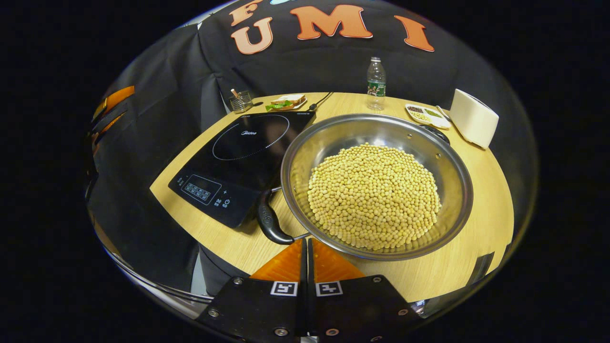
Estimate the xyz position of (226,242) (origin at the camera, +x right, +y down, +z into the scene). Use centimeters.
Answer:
(-13.1, 12.6, 20.2)

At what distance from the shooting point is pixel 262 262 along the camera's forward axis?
17.7cm

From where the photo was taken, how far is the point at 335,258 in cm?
9.9

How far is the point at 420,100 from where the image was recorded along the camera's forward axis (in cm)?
51.5

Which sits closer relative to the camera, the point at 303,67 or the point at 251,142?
the point at 251,142

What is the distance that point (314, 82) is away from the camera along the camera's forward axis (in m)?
0.651

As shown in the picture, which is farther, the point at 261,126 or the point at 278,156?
the point at 261,126

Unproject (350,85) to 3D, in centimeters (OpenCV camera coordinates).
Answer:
(22.0, -50.5, 61.0)

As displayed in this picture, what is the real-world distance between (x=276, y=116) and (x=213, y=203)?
289 mm

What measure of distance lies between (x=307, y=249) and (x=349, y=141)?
0.226 meters

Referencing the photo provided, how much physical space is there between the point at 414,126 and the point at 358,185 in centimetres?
17.1

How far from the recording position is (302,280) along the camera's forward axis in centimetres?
7.3

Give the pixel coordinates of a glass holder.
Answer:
(240, 101)

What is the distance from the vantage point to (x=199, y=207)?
0.202m

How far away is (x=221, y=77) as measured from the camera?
68.3 cm

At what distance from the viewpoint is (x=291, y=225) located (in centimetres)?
21.4

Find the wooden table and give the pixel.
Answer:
[481, 209]

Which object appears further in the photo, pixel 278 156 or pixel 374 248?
pixel 278 156

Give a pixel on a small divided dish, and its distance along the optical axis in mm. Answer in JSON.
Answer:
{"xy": [426, 114], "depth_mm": 357}

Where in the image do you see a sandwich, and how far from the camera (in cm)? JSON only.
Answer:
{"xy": [285, 102], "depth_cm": 47.6}

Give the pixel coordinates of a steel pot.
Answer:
(448, 162)

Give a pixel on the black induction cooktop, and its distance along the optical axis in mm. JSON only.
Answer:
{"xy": [238, 157], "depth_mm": 274}

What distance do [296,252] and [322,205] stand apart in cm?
10.6
